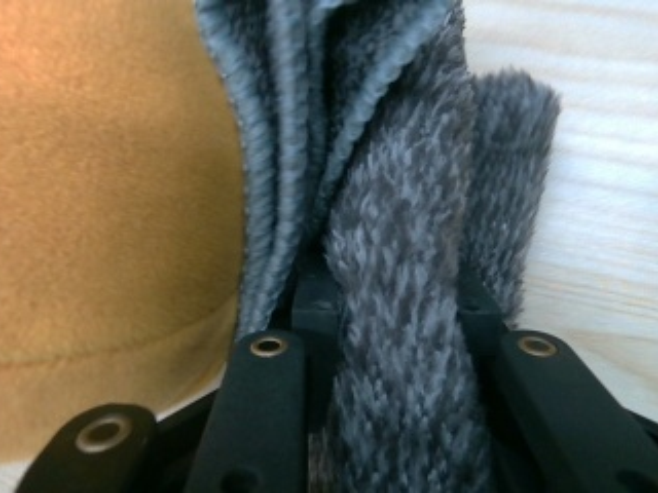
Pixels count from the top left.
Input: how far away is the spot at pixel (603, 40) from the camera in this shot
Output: about 14 cm
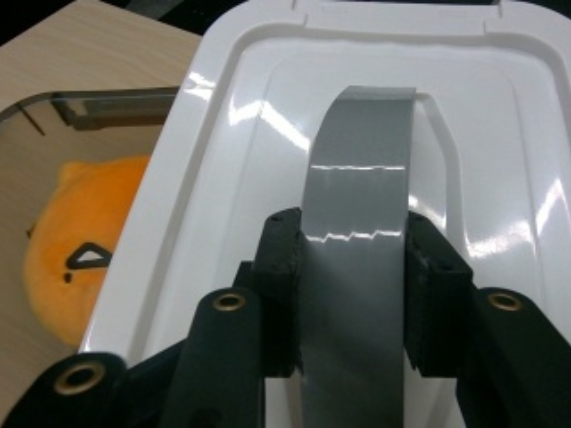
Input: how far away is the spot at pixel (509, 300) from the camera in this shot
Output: about 7 cm
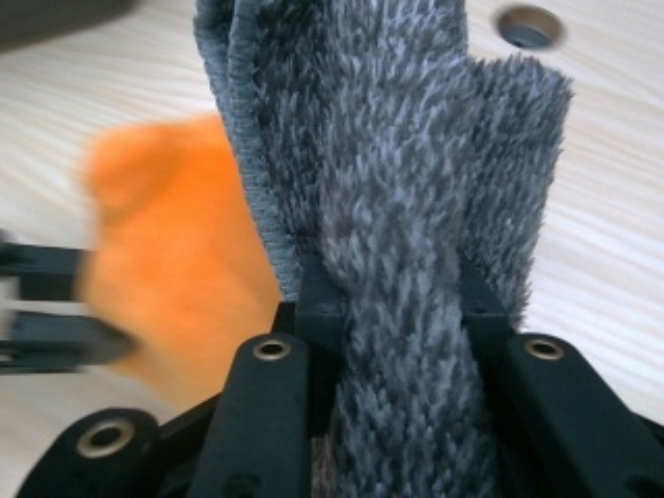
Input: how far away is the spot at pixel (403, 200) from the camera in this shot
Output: about 8 cm
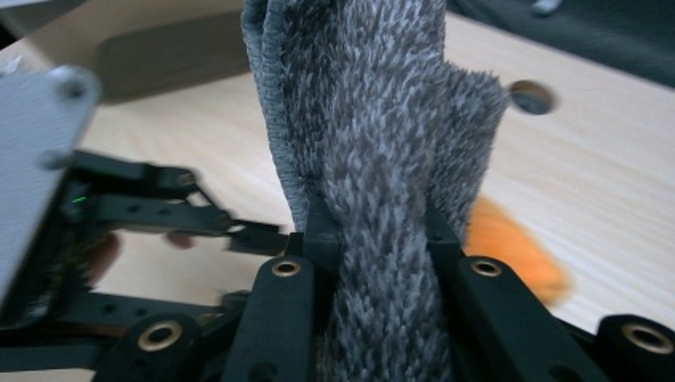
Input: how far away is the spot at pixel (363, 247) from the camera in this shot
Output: about 8 cm
